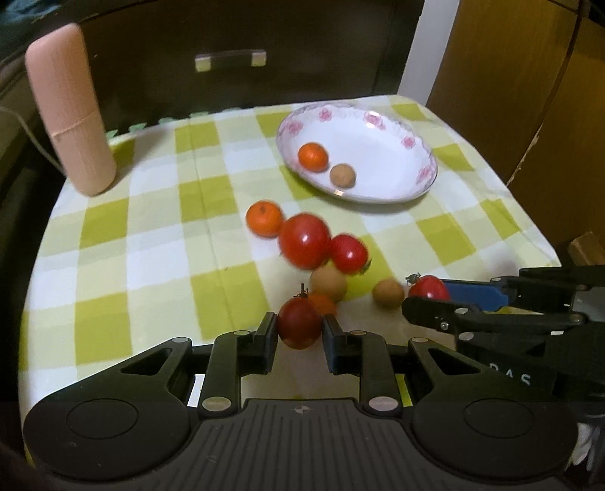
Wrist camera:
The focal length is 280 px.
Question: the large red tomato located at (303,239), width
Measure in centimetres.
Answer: approximately 3.9 cm

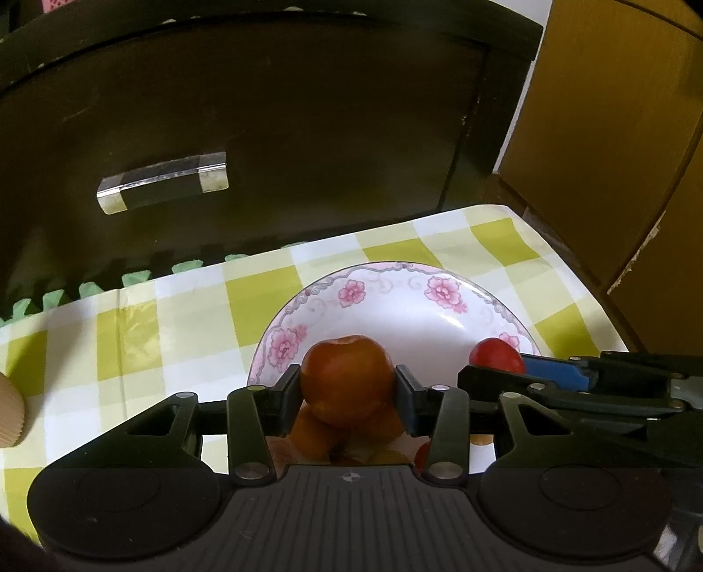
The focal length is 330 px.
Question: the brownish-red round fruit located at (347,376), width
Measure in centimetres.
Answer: approximately 3.9 cm

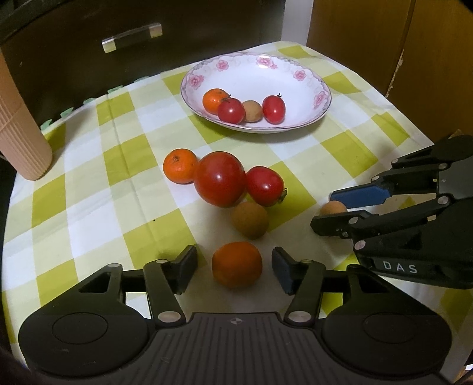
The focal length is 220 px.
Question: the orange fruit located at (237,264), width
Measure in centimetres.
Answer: approximately 3.2 cm

